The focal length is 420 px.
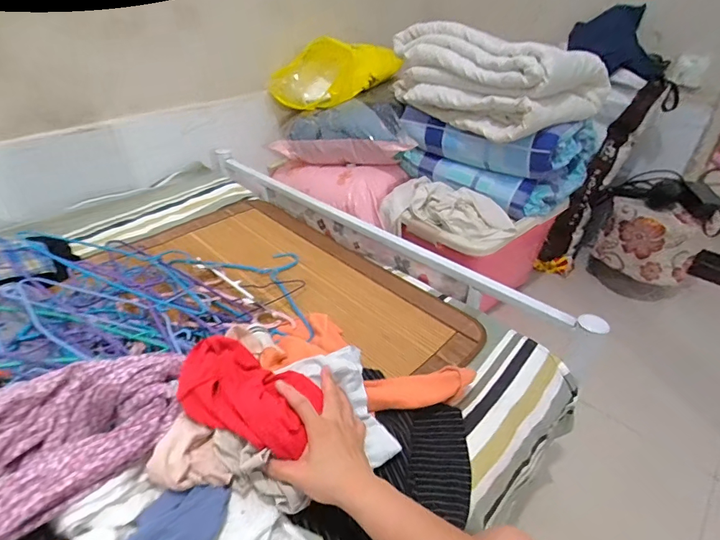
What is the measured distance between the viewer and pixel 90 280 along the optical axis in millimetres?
797

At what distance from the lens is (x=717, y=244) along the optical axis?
1918 mm

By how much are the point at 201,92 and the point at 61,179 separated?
511 mm

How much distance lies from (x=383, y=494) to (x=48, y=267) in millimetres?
850

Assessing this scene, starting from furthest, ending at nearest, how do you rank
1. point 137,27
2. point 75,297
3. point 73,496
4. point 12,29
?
point 137,27 → point 12,29 → point 75,297 → point 73,496

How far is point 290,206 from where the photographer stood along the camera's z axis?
125.4 cm

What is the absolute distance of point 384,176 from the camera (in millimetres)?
1507

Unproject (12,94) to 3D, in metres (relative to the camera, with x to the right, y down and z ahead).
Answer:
(-0.881, -0.445, 1.050)

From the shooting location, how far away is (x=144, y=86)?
1.280 meters

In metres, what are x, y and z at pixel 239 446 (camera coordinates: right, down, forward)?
(-0.138, 0.203, 0.478)

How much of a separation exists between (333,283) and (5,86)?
963 mm

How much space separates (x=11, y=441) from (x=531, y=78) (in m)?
1.244

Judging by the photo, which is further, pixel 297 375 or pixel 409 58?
pixel 409 58

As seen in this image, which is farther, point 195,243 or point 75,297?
point 195,243

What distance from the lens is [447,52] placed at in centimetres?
121.4

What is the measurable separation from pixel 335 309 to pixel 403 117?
2.884ft

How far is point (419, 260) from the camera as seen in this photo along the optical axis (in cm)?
95.5

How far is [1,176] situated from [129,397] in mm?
978

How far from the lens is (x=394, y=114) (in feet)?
4.728

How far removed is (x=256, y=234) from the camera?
1.109 meters

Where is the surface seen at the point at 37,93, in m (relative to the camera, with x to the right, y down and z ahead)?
(-0.849, -0.463, 1.089)

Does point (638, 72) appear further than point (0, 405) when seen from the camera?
Yes

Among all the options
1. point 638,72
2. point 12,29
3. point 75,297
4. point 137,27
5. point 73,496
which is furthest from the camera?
point 638,72
